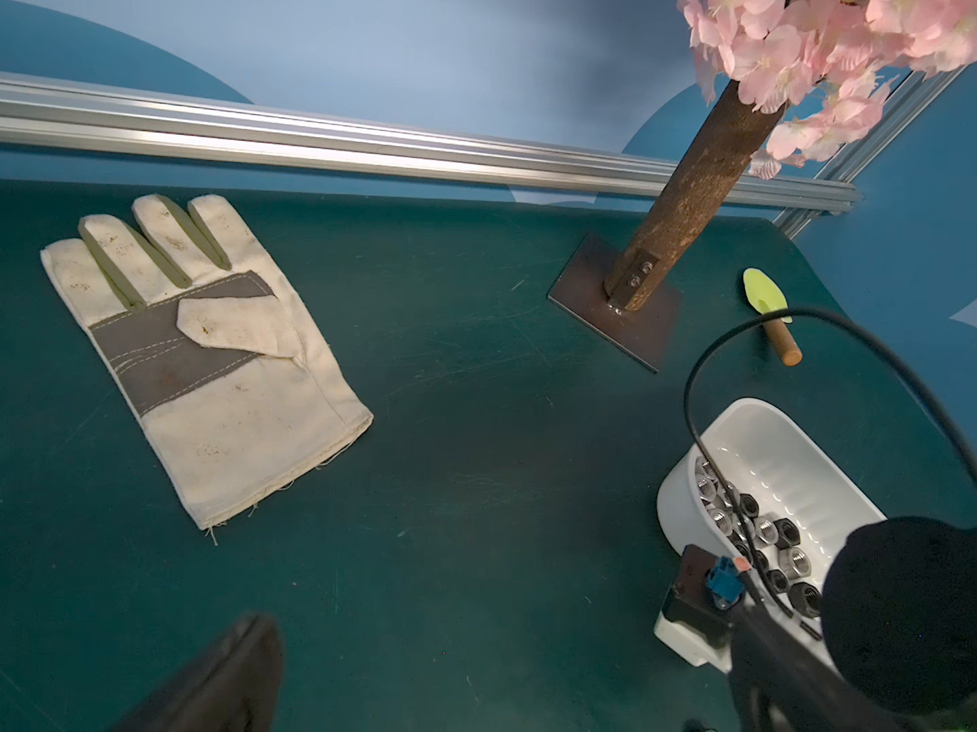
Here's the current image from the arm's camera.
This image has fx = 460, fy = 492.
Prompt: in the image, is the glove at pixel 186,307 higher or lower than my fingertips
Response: Higher

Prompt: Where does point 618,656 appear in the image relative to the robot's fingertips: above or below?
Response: Below

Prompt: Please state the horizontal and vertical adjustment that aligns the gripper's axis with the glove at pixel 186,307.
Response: Left 230 millimetres, then down 36 millimetres

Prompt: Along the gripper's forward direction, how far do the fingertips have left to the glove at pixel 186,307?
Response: About 248 millimetres

